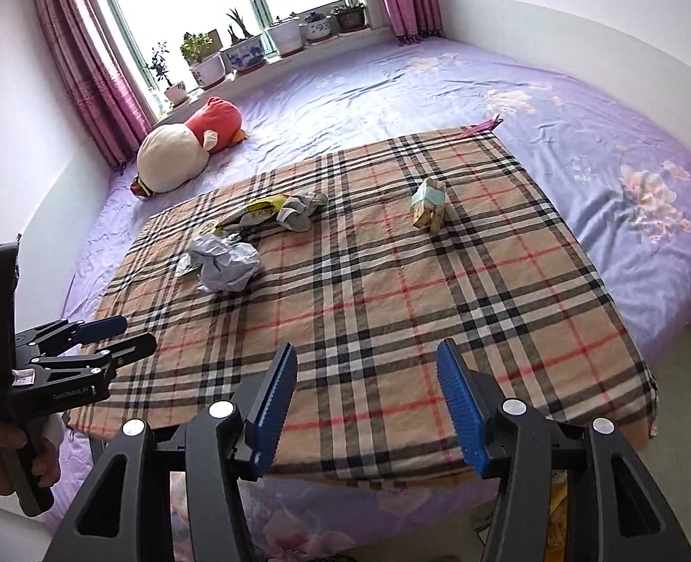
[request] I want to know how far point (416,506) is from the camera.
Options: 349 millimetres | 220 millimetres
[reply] 349 millimetres
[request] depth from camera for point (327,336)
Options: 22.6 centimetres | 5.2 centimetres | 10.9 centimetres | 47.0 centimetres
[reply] 22.6 centimetres
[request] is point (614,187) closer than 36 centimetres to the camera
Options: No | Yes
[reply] No
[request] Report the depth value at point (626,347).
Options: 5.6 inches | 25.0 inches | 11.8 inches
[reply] 5.6 inches
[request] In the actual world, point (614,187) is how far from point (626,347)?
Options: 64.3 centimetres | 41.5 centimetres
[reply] 64.3 centimetres
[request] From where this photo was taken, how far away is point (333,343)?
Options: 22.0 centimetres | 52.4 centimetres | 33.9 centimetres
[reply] 22.0 centimetres
